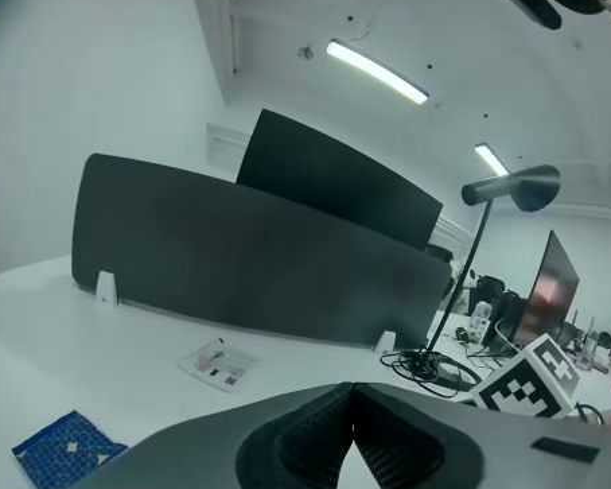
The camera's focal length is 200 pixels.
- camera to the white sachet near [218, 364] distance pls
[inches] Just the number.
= 10.0
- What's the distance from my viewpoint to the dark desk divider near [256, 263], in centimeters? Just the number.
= 35.0
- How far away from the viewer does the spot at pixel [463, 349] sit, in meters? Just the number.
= 0.503
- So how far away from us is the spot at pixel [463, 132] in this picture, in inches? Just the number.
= 98.5
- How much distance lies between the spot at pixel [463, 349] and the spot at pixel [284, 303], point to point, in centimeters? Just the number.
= 64.9
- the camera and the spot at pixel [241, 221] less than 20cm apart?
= no
